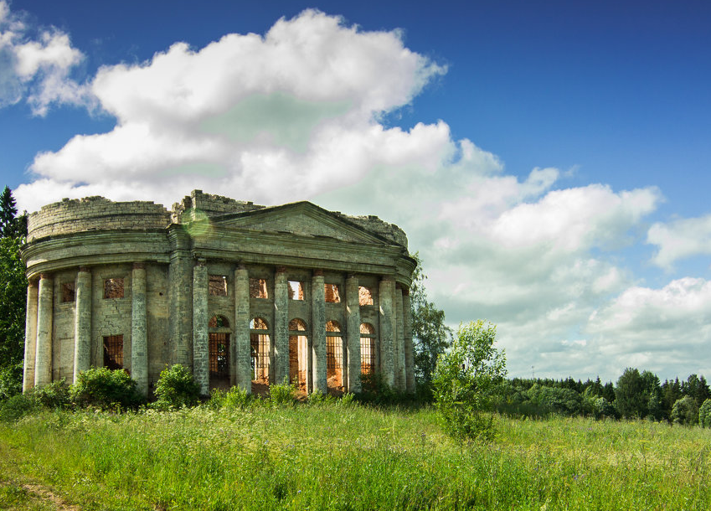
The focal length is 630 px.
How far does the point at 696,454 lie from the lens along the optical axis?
43.8ft

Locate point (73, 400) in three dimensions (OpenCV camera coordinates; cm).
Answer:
(-1133, 580, 2473)

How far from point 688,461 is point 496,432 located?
5064 millimetres

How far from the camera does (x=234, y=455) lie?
11.7 m

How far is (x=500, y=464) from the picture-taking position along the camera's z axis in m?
10.4

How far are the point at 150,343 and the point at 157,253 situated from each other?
3958mm

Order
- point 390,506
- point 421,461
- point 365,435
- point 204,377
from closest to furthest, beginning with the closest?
point 390,506, point 421,461, point 365,435, point 204,377

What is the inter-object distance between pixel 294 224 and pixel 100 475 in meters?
18.7

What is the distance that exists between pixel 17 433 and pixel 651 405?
203 feet

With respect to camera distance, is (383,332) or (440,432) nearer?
(440,432)

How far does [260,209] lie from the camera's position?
28.8 meters

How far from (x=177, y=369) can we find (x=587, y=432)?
50.6ft

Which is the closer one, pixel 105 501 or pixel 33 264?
pixel 105 501

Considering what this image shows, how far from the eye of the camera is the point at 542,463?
35.5ft

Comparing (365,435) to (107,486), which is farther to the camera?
(365,435)

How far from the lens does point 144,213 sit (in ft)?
91.4

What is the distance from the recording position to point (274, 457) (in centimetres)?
1137

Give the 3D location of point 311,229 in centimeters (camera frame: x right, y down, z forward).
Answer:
(-215, -125, 3037)

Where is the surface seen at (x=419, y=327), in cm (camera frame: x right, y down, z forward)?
(450, 519, 4535)

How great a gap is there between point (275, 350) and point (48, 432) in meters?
12.2

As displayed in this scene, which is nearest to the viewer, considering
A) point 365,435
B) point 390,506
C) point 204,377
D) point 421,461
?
point 390,506

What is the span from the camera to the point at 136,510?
32.4 ft

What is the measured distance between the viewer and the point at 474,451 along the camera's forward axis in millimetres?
12051
